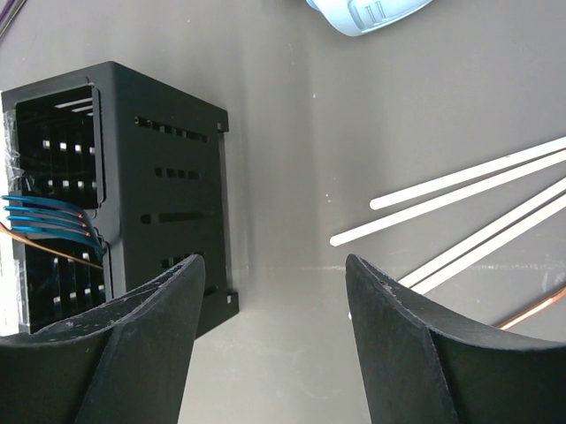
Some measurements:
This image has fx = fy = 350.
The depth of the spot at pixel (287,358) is 0.31 metres.
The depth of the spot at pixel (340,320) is 0.29 metres.
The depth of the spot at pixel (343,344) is 0.29 metres.
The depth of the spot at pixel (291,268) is 0.30 metres.
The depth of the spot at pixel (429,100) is 0.26 metres.
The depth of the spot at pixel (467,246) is 0.25 metres.
